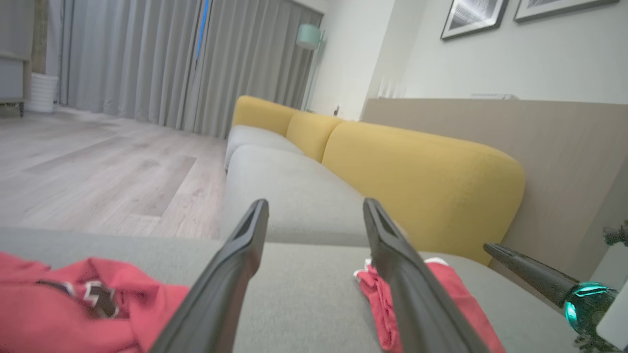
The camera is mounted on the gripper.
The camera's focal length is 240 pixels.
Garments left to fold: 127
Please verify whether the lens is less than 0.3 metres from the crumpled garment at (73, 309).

Yes

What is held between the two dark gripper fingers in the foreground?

Nothing, the gripper looks empty

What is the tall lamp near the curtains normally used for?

Lighting the room

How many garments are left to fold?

There are 127 garments left to fold.

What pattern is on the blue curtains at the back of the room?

The curtains at the back are grey, not blue, and they look plain apart from their folds.

